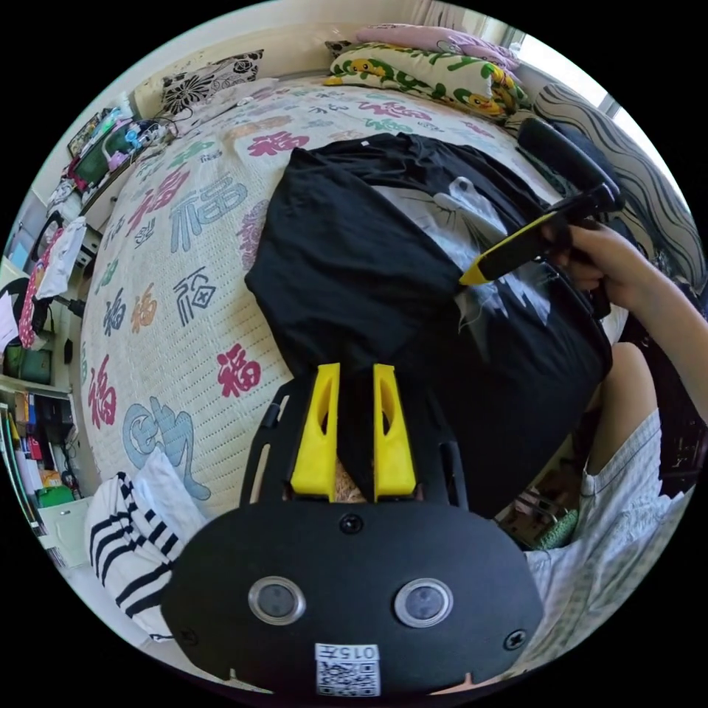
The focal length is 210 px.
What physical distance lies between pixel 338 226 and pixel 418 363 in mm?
200

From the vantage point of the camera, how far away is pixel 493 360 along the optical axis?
0.228m

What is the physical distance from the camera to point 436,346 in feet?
0.747

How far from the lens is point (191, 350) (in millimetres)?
212

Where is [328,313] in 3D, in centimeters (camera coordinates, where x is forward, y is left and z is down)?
(22.3, 3.0, -5.3)

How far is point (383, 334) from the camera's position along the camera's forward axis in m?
0.226

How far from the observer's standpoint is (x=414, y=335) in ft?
0.748

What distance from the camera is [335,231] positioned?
0.235 meters

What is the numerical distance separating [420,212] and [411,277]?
0.124 meters

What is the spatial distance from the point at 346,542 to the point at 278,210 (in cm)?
34.3

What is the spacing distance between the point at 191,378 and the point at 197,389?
0.016 metres

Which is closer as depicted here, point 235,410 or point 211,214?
point 235,410

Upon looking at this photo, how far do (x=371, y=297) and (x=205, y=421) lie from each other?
245 millimetres

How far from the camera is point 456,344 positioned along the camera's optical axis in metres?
0.229

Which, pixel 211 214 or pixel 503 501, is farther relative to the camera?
pixel 211 214

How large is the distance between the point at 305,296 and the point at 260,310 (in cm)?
5.8

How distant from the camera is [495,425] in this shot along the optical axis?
217 mm

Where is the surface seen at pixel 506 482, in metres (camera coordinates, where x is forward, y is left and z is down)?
(0.206, -0.203, 0.164)

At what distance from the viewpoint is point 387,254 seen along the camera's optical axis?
9.35 inches

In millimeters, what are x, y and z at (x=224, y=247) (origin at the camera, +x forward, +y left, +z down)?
(238, 191, -165)
